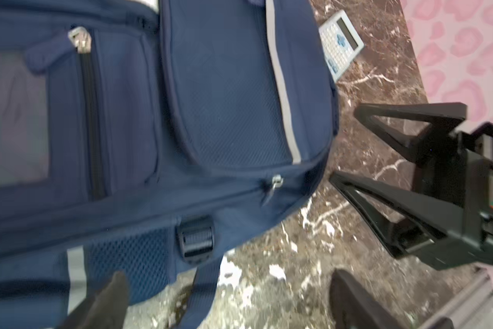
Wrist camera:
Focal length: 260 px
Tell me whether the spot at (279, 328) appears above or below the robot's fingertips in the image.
below
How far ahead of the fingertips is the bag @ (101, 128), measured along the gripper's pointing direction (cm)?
8.9 cm
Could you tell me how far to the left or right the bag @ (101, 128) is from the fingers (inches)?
left 3.1 in
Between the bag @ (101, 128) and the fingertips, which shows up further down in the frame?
the fingertips
